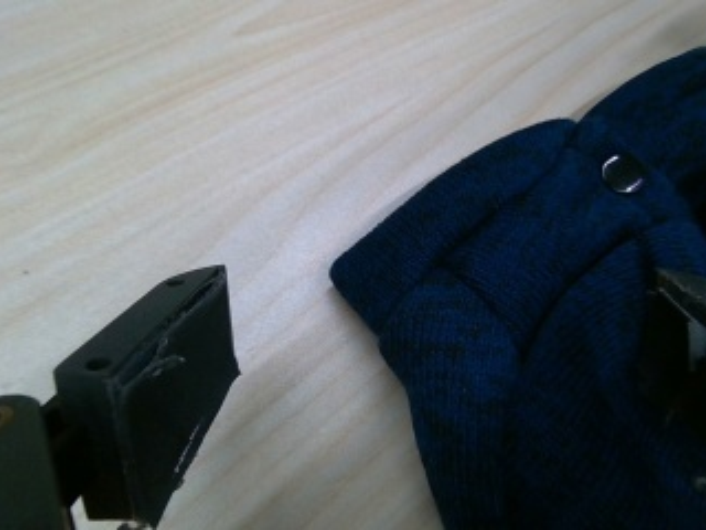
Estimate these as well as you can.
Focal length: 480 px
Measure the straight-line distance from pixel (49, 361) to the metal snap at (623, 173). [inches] About 5.9 in
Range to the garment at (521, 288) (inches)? About 3.8 in
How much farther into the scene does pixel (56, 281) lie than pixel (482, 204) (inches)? About 0.9 in
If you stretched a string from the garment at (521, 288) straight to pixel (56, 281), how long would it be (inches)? About 4.6 in
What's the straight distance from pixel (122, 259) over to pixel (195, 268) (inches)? About 0.8 in
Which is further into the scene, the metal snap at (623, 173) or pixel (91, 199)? Pixel (91, 199)
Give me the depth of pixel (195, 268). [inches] About 5.3 in
